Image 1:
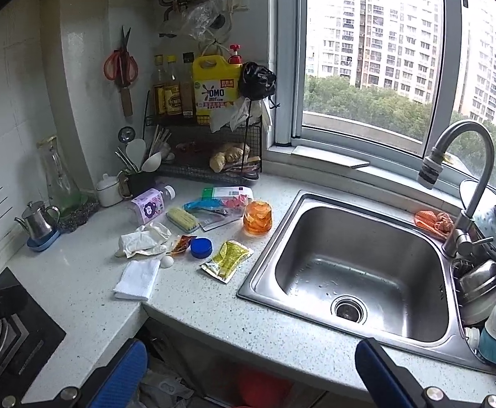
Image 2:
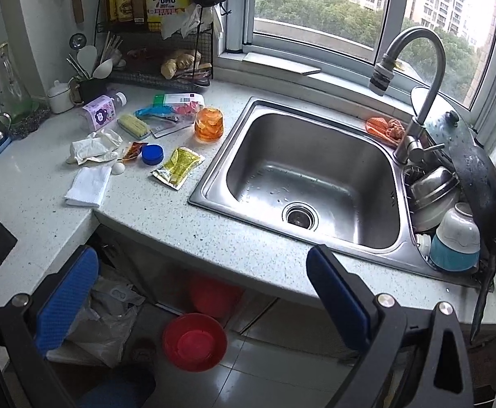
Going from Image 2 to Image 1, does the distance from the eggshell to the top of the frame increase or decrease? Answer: increase
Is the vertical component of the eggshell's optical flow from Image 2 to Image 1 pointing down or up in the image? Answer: down
